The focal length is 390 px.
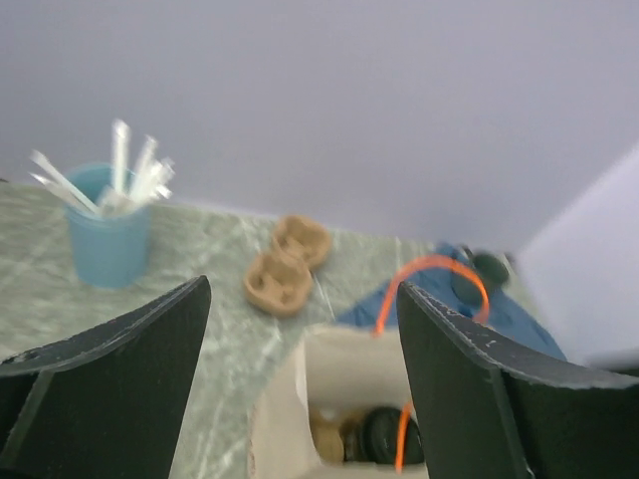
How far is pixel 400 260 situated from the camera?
867mm

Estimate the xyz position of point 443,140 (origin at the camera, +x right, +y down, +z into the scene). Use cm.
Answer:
(22.7, -18.2, 72.1)

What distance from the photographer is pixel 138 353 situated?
91 millimetres

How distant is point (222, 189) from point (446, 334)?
70.0 centimetres

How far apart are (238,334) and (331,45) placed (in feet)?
1.503

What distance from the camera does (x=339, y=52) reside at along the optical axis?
0.576 metres

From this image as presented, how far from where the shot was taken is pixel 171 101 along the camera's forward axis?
60.1cm

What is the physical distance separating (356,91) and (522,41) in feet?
0.862

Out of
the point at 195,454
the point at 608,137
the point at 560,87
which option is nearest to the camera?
the point at 195,454

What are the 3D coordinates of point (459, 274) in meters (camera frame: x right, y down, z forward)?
(0.302, 0.076, 0.846)

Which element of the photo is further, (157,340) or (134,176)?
(134,176)

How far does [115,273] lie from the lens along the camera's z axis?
0.580 m

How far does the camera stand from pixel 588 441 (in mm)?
49

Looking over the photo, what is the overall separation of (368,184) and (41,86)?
555mm

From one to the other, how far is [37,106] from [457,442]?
71.4 centimetres

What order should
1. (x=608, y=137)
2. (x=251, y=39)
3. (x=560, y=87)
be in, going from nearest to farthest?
(x=251, y=39) → (x=560, y=87) → (x=608, y=137)

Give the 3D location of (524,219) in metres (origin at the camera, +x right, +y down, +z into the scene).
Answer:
(0.488, -0.048, 0.930)

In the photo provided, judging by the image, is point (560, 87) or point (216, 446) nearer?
point (216, 446)

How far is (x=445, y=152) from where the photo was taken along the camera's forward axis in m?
0.745

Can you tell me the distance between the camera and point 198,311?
0.136 m

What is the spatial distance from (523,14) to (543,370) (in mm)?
661

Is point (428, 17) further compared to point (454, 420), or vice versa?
point (428, 17)

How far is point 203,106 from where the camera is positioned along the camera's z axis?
2.013 ft
